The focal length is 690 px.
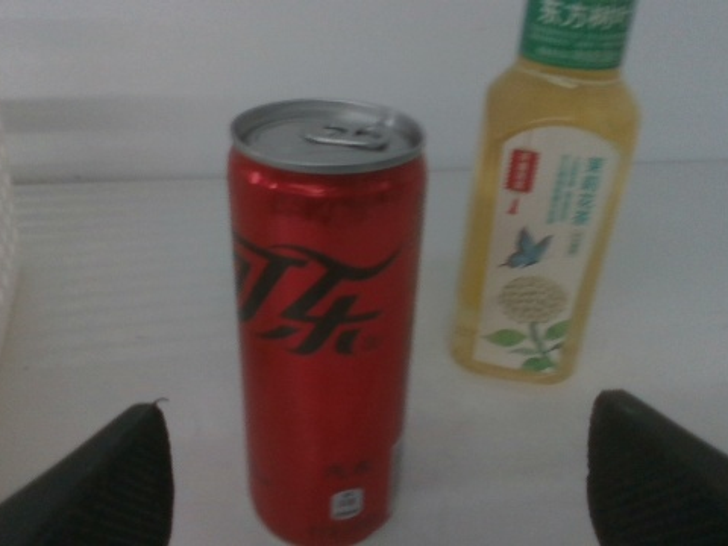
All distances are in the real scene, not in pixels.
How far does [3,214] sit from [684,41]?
0.489m

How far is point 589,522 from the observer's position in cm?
25.7

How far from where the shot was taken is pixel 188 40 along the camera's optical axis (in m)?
0.450

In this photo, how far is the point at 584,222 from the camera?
0.276 metres

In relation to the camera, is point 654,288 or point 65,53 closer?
point 654,288

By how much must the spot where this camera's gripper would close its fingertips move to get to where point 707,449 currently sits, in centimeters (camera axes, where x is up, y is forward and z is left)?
(0.7, -2.5, -4.4)

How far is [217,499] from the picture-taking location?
0.833 feet

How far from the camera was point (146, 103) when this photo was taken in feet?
1.530

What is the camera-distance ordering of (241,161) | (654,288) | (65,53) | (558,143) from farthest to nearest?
(65,53)
(654,288)
(558,143)
(241,161)

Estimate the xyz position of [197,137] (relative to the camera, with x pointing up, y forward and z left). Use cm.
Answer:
(9.6, 48.6, 11.8)

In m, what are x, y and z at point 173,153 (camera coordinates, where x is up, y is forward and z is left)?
(0.085, 0.489, 0.136)

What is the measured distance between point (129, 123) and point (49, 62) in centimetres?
6.1

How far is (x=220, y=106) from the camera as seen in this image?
1.568ft

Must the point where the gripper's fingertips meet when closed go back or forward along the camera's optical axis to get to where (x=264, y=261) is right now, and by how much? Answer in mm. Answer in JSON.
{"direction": "forward", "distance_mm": 61}

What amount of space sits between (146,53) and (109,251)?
14.1 cm

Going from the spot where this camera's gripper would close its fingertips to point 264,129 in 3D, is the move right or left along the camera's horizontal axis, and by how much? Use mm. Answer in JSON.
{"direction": "left", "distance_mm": 29}

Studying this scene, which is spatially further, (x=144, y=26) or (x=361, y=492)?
(x=144, y=26)

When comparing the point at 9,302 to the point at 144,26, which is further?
the point at 144,26

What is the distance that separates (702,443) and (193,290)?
303 mm

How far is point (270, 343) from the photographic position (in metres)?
0.195

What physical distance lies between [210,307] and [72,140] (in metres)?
0.199

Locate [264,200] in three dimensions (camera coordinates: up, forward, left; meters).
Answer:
(0.018, 0.171, 0.025)

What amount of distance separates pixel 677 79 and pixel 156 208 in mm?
411

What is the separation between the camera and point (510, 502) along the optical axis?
26.2 centimetres

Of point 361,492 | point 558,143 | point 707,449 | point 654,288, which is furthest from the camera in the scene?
point 654,288

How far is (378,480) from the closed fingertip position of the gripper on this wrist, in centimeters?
11.6

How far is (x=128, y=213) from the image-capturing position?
437 mm
